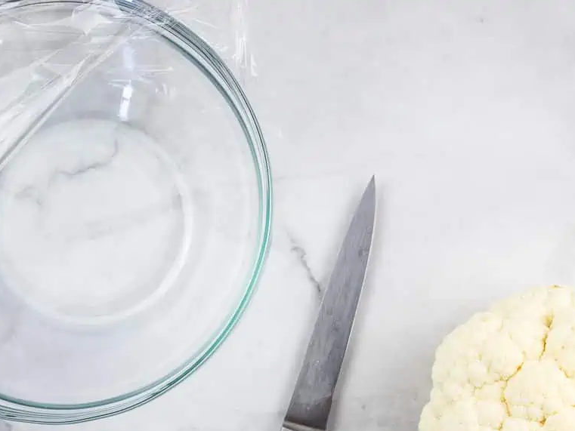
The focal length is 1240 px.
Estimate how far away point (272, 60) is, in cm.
73.1
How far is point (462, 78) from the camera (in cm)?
73.5
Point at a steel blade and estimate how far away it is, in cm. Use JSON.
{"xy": [334, 324], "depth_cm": 71.7}
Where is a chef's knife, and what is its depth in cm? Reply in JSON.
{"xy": [304, 408], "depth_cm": 71.4}
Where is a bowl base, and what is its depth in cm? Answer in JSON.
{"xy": [89, 222], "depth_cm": 71.5}
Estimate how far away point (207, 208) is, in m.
0.722
